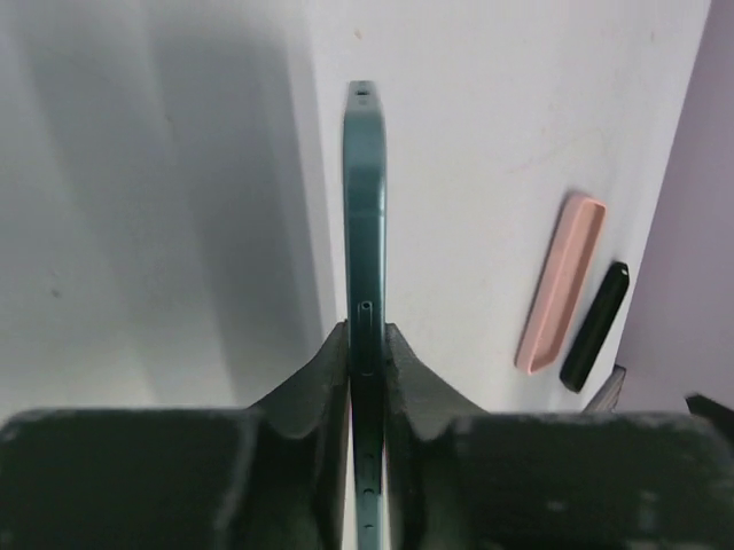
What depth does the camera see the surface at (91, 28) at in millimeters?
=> 101 millimetres
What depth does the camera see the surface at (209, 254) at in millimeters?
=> 140 millimetres
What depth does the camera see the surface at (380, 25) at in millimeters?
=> 160 millimetres
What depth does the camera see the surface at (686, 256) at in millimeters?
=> 623 millimetres
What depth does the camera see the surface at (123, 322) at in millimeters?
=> 127 millimetres
